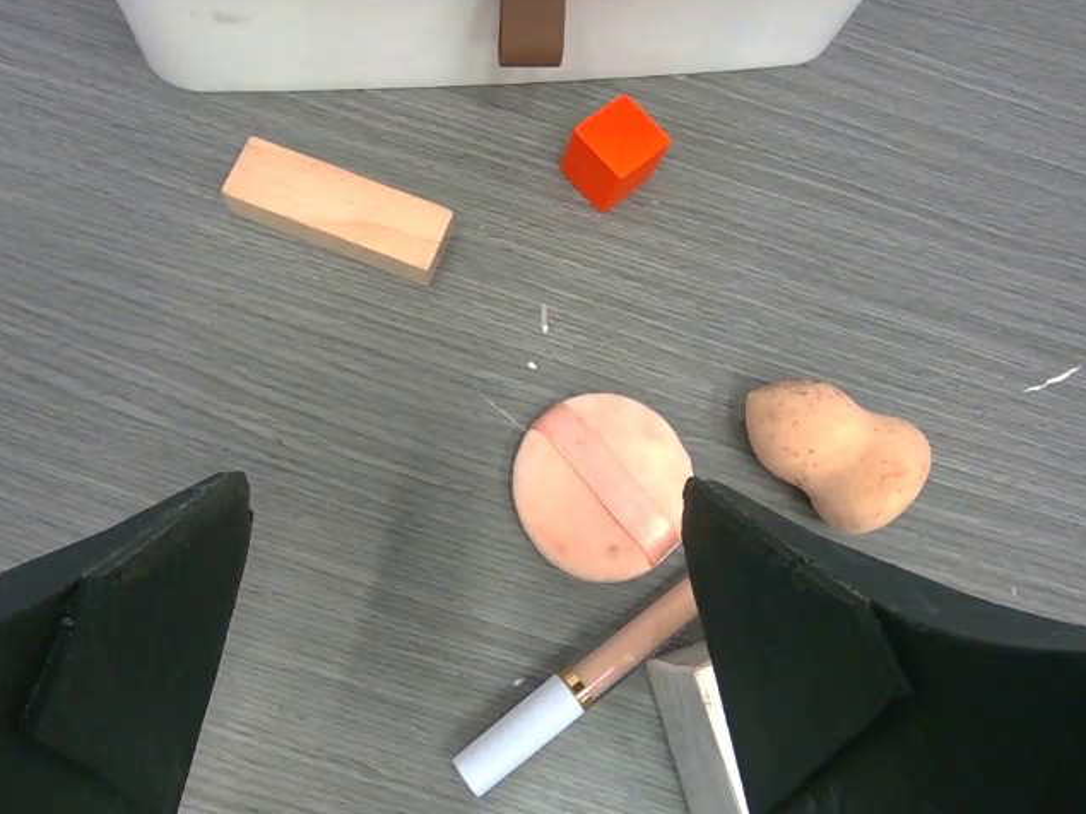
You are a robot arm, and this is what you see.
Operator: For someone standing across from the camera and looking straight back at it, is the white cap seen at x=549, y=710 to the right or left of the pale wooden block seen at x=288, y=190?
A: left
B: right
Robot: A
Operator: In standard pixel coordinates, does the pale wooden block seen at x=288, y=190 have a smaller x-coordinate than the white cap seen at x=549, y=710?
A: yes
B: no
Robot: A
